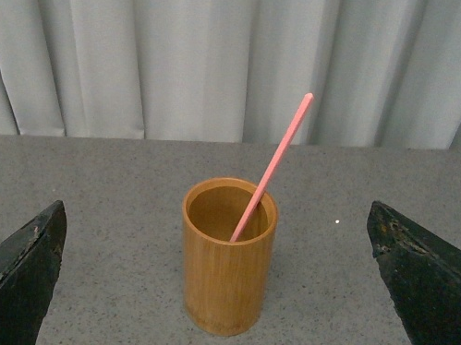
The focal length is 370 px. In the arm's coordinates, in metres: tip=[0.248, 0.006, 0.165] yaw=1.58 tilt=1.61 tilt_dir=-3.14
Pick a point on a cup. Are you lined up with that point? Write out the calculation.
Cup: pixel (225, 273)
Spot straight below the gripper: below the image
Offset right in the image: about 0.025 m
Offset up in the image: about 0.130 m
Image right, in the arm's axes = (cos(yaw), sin(yaw)) = (cos(1.58), sin(1.58)) = (-0.009, 1.000)
Image up, in the arm's axes = (-sin(yaw), cos(yaw)) = (-1.000, -0.009)
Move = offset right * image right + offset up * image up = 0.025 * (-0.009, 1.000) + 0.130 * (-1.000, -0.009) = (-0.130, 0.024) m
Target = tip + move = (0.248, 0.006) + (-0.130, 0.024) = (0.118, 0.030) m
Length of the move = sqrt((-0.130)^2 + 0.024^2) = 0.132 m
Lined up (within 0.02 m)? 0.132 >= 0.02, so no
